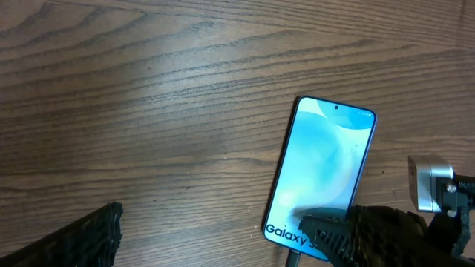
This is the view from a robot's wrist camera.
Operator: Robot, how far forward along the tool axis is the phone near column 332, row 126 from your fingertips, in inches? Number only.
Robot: 6.1
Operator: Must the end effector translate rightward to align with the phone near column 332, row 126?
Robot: Yes
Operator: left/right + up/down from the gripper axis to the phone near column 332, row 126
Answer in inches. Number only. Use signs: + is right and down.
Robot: [3.8, 1.2]
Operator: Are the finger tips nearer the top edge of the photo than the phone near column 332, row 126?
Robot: No
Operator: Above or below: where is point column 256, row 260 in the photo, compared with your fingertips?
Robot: Below
